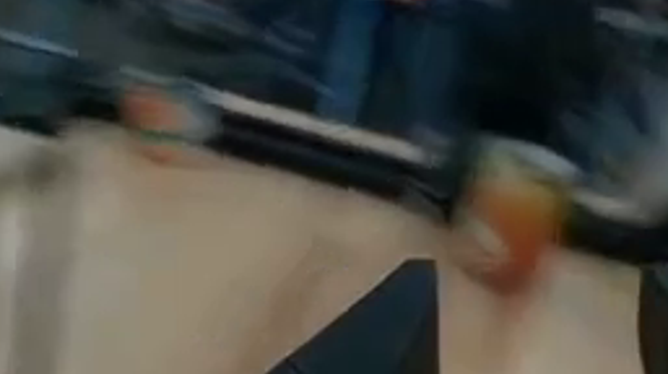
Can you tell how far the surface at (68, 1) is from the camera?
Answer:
405.6 cm
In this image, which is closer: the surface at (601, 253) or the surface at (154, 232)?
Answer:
the surface at (154, 232)
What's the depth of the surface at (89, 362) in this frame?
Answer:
44.8 cm
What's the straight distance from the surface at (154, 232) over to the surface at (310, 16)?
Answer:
323.3 cm
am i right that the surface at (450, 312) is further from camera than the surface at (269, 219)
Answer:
no
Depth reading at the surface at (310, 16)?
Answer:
374.3 cm
